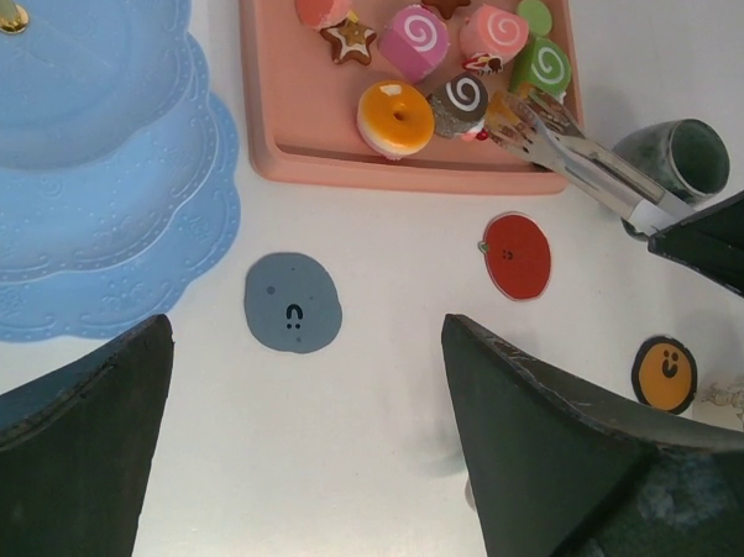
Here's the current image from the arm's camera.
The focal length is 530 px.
Drawing a vertical line through the pastries, how many of the three-tier blue tower and the pastries lie strictly to its left in the picture: one or none?
1) one
2) none
1) one
If the arm drove the camera straight at either of the pastries or the three-tier blue tower at the same speed, which would leave more time to stop before impact?
1) the pastries
2) the three-tier blue tower
1) the pastries
Suppose the three-tier blue tower stays put and the pastries is blown toward it. Would the pastries drift to the right in the photo?
1) no
2) yes
1) no
